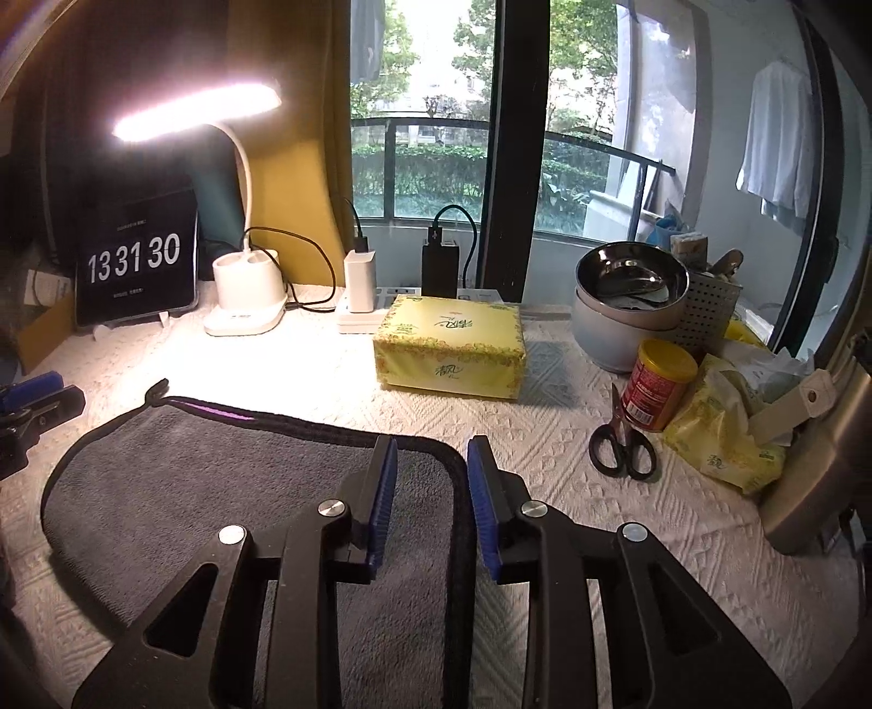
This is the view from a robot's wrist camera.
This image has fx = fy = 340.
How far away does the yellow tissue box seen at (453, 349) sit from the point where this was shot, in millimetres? 255 mm.
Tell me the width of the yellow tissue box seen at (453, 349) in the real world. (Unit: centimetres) 11.9 cm.
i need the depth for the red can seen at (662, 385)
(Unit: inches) 8.6 in.
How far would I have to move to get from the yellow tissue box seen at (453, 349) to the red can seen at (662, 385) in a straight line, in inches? 6.8 in.
